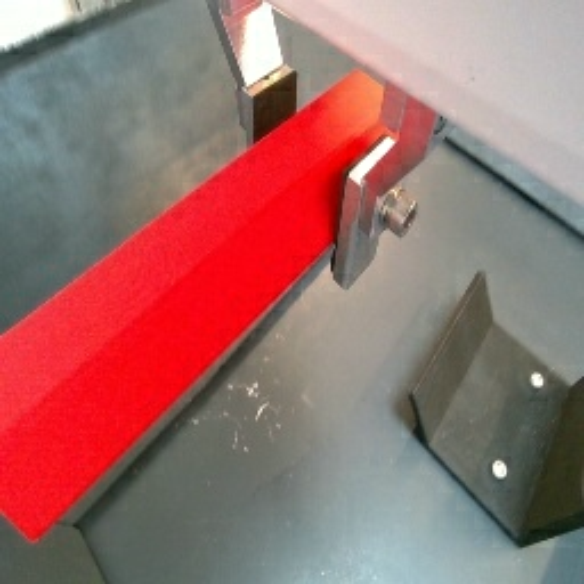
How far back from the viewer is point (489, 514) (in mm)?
253

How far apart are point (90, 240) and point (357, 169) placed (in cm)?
19.3

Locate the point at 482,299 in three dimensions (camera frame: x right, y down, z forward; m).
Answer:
(0.171, 0.004, 0.308)

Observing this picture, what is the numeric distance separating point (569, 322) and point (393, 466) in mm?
214

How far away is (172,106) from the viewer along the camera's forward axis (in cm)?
26.6

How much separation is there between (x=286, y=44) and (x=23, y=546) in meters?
0.339

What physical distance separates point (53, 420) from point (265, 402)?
207 millimetres

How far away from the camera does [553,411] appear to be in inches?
11.26

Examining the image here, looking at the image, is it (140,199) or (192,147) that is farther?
(192,147)

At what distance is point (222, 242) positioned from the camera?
0.102 m

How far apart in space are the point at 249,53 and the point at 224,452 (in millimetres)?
206

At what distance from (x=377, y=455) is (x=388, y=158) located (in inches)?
7.95

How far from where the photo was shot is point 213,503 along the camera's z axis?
248 mm

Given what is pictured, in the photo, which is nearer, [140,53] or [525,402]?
[140,53]

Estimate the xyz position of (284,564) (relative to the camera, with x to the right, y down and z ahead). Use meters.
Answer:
(-0.001, 0.134, 0.234)

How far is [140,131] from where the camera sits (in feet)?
0.831

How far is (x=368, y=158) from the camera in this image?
0.116m

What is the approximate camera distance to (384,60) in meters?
0.073

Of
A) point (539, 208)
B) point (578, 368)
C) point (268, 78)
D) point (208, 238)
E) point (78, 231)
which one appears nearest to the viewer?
point (208, 238)

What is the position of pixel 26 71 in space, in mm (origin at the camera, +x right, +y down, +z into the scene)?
(-159, -103, 217)

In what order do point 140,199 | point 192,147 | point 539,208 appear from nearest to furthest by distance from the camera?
1. point 140,199
2. point 192,147
3. point 539,208

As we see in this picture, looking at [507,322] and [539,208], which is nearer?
[507,322]

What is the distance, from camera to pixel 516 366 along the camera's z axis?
0.994ft
